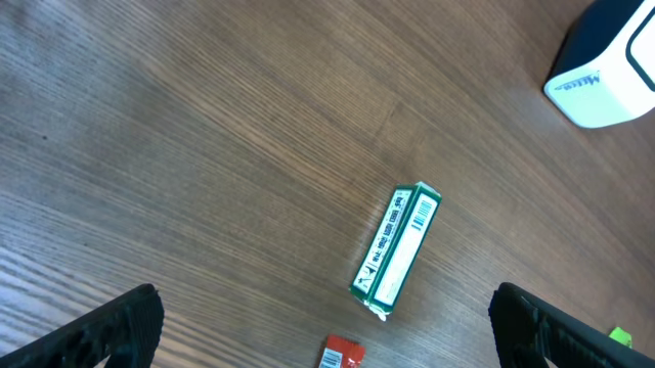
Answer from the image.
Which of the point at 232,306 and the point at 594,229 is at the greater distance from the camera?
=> The point at 594,229.
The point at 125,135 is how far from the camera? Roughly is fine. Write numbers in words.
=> Twenty centimetres.
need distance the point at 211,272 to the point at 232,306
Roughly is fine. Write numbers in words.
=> Three centimetres.
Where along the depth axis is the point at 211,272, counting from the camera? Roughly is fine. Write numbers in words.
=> Twenty-two centimetres.
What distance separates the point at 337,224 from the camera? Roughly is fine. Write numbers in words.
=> Twenty-six centimetres.
